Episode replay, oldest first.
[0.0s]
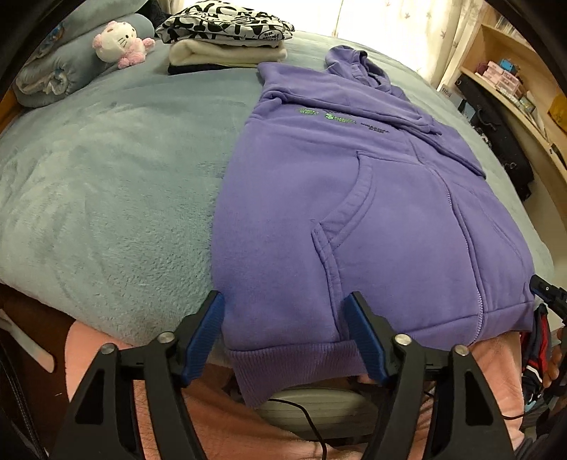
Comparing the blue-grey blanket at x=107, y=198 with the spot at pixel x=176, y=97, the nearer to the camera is the blue-grey blanket at x=107, y=198.
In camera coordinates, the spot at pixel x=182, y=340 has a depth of 70 mm.
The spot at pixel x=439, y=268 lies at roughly 138 mm from the camera.
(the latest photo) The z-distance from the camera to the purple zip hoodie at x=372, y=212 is 153 mm.
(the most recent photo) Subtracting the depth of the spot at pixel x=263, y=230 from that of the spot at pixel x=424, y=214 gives 37 mm.
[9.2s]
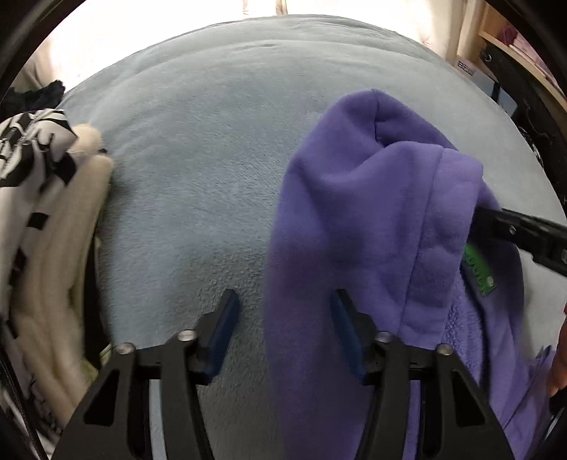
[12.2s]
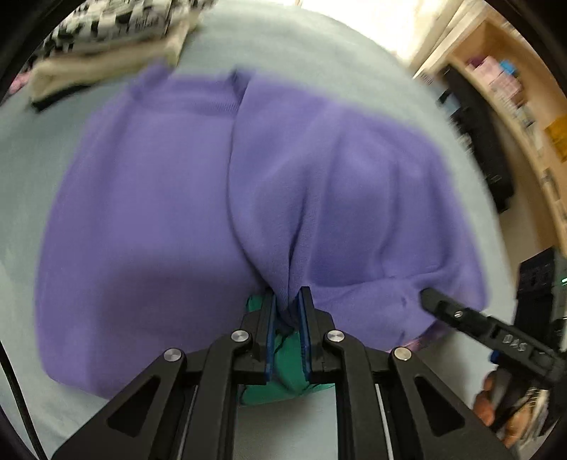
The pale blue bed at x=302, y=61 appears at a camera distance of 295 mm.
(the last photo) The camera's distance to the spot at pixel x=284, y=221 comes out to 120 mm.
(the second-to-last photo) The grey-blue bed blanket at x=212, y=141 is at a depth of 169 mm.
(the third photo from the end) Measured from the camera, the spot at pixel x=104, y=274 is 110 mm away.
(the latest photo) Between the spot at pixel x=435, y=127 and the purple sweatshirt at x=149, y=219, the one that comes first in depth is the purple sweatshirt at x=149, y=219.
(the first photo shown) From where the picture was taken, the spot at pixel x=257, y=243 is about 126 mm away.
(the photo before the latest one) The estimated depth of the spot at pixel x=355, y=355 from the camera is 72 mm.
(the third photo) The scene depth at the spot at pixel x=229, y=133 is 150 mm.
